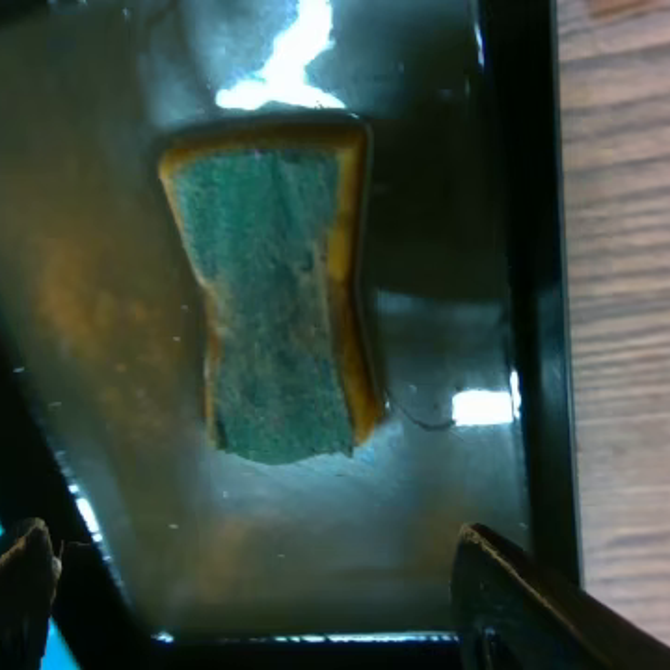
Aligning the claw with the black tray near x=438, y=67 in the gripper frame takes 5 cm right and 7 cm up.
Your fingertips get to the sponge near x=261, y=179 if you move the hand 0 cm right, 4 cm up and 8 cm forward.
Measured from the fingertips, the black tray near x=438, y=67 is 13 cm away.
